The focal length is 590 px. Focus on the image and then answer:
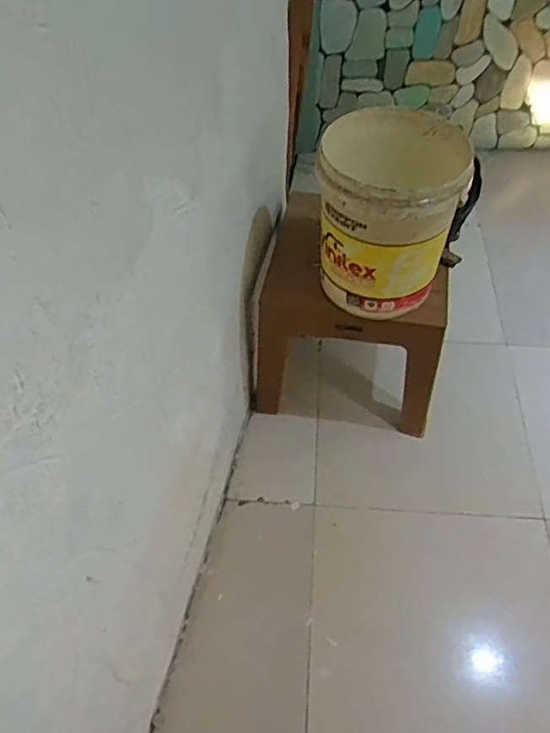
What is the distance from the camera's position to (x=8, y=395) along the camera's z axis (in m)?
0.561

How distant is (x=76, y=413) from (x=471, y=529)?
1196 millimetres

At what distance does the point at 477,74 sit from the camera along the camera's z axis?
1.986 meters

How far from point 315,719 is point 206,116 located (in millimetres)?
1294

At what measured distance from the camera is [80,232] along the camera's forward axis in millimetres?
635

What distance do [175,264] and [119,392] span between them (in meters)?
0.235

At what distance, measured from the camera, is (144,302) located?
2.733 ft

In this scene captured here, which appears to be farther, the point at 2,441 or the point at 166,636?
the point at 166,636

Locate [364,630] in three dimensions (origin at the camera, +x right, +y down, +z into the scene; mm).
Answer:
(222, 654, 1456)

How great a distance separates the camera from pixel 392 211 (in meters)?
1.081

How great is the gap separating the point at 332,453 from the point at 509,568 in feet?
1.765

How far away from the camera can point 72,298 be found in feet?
2.108

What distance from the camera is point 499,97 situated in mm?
2016

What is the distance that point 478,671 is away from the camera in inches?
57.38

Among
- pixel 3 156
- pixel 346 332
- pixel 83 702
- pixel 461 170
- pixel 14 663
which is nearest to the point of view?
pixel 3 156

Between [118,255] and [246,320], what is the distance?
2.525ft

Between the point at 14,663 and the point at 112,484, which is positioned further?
the point at 112,484

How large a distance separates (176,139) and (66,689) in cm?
78.5

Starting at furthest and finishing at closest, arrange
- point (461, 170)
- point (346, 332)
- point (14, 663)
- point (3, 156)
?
point (346, 332) > point (461, 170) > point (14, 663) > point (3, 156)

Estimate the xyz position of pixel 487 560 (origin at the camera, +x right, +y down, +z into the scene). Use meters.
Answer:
(0.548, 0.500, 1.516)

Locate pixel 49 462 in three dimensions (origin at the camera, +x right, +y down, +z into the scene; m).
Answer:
(-0.247, 0.106, 0.644)

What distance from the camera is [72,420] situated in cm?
68.7

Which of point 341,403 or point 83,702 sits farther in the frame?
point 341,403
